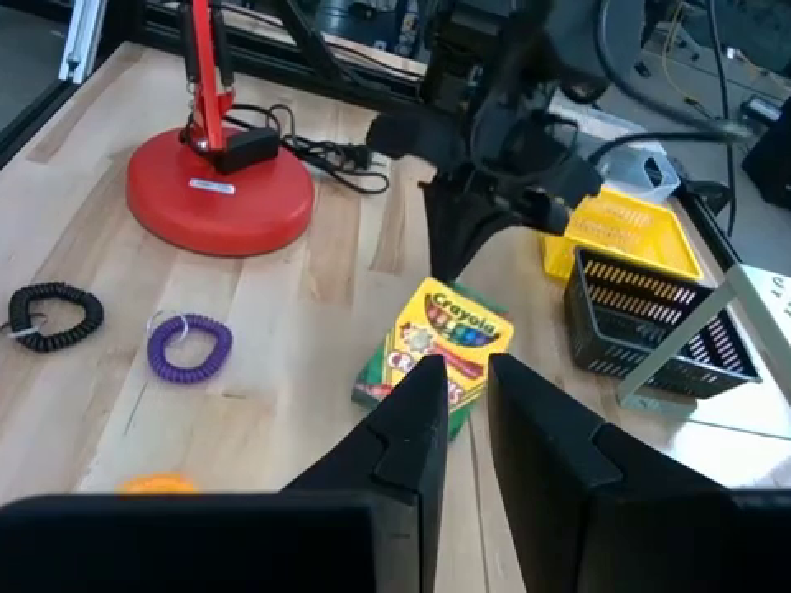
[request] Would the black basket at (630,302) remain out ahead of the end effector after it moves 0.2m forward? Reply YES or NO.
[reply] YES.
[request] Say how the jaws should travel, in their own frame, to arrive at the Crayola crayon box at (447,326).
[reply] 0.003m right / 0.095m down / 0.237m forward.
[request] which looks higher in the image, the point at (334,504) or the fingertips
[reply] The fingertips.
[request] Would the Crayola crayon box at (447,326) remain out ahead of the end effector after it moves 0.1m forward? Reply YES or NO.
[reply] YES.
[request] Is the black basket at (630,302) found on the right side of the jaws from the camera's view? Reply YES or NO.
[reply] YES.
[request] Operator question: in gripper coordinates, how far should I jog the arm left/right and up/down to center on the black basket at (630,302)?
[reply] 0.185m right / 0.136m down.
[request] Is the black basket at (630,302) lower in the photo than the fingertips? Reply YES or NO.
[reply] NO.
